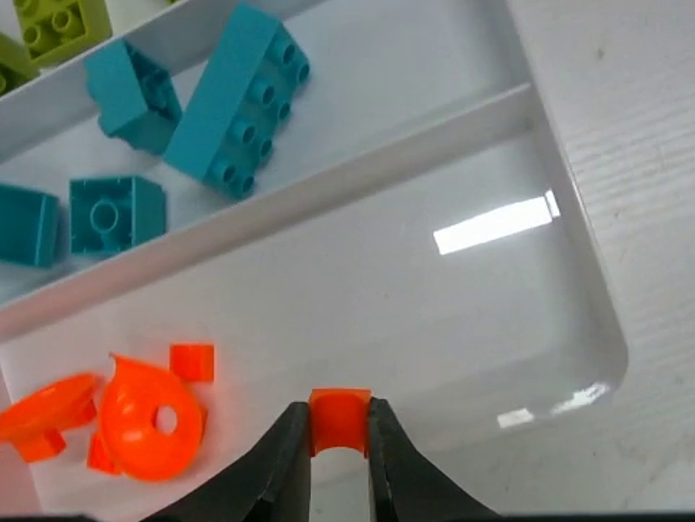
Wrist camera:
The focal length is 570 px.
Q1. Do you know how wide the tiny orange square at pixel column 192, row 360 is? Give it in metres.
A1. Close to 0.019 metres.

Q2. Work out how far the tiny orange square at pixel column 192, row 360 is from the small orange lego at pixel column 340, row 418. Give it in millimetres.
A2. Somewhere around 114 millimetres.

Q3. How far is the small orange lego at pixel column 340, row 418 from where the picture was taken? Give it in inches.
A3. The depth is 5.7 inches.

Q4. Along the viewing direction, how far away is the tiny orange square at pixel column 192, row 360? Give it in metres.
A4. About 0.238 metres from the camera.

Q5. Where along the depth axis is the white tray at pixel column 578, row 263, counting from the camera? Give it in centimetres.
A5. It's roughly 20.5 centimetres from the lens.

